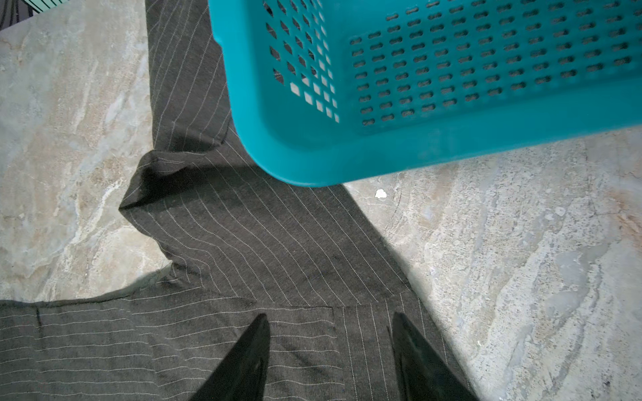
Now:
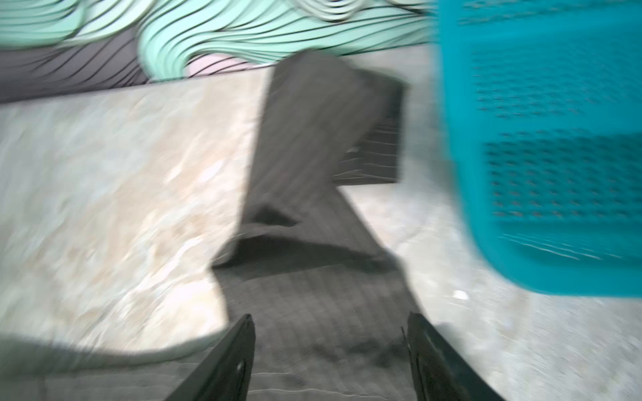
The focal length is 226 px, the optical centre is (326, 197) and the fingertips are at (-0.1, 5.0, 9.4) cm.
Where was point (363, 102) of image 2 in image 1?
out of view
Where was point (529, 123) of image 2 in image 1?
out of view
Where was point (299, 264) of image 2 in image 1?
[219, 188]
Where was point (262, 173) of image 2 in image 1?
[164, 98]
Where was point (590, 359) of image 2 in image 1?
[512, 236]
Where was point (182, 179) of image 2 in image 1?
[88, 123]
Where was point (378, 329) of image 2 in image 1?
[319, 240]
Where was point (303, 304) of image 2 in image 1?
[231, 227]
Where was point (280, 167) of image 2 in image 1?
[178, 86]
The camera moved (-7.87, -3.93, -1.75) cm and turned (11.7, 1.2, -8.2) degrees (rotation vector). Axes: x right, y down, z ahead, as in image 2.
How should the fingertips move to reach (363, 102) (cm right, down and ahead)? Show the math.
In image 1: out of view, so can't triangulate
Depth by eye ≈ 22.4 cm
Right of the camera ≈ 3.6 cm
Down from the camera ≈ -8.9 cm
From the fingertips = (right, down, depth) - fingertips = (3.6, -8.9, 22.4) - (-0.1, 5.0, 9.4) = (3.7, -13.9, 13.0) cm
Would the fingertips close on that exact spot? no
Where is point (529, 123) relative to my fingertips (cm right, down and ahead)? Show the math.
In image 1: out of view, so can't triangulate
Depth by eye ≈ 21.2 cm
Right of the camera ≈ 19.1 cm
Down from the camera ≈ -6.5 cm
From the fingertips = (right, down, depth) - fingertips = (19.1, -6.5, 21.2) - (-0.1, 5.0, 9.4) = (19.2, -11.5, 11.8) cm
Would the fingertips close on that exact spot? no
